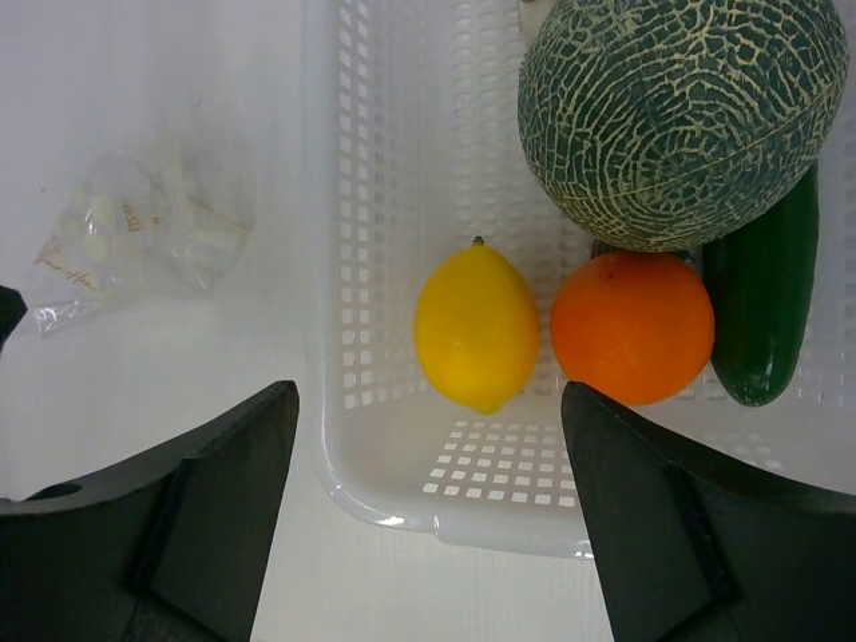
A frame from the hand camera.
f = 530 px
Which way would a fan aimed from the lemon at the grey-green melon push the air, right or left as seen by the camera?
Right.
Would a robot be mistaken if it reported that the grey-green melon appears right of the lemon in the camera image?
No.
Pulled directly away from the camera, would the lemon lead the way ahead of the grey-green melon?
Yes.
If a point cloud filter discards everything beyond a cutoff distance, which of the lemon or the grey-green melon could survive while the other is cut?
The grey-green melon.
